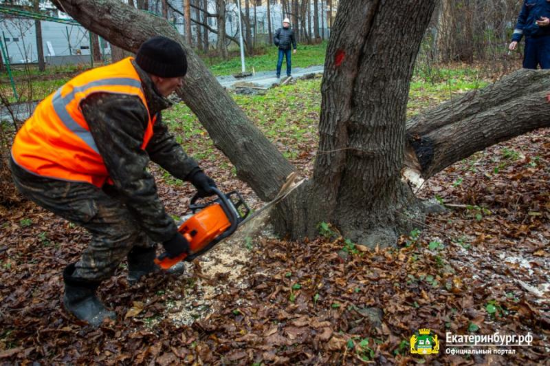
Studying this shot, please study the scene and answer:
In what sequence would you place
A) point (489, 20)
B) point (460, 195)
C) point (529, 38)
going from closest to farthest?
point (460, 195), point (529, 38), point (489, 20)

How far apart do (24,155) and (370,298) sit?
2464 millimetres

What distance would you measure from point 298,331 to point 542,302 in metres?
1.66

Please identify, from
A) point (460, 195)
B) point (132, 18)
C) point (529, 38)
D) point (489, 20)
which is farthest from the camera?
point (489, 20)

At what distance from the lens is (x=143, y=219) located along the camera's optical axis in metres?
2.60

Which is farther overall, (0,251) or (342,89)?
(0,251)

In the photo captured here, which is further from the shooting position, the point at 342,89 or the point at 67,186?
the point at 342,89

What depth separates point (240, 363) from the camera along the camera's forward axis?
2.44 m

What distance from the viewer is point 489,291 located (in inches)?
110

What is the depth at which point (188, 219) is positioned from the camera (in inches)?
113

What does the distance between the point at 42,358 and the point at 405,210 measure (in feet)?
9.94

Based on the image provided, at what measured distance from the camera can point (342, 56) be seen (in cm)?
302

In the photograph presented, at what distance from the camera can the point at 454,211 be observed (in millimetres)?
4020

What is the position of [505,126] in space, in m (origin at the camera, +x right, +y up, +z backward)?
(2.26, 0.55, -3.91)

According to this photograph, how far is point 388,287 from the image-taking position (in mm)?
2895

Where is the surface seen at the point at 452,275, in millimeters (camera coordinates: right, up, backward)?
(1327, -693, -2994)

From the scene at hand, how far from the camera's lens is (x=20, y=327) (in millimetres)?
2828

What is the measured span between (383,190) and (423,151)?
69cm

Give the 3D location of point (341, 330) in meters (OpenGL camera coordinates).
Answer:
(0.43, -0.97, -2.62)

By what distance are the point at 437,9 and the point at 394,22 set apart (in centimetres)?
1128

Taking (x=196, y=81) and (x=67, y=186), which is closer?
(x=67, y=186)

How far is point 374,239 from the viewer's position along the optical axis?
352cm

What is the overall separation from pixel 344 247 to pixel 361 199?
0.44 meters
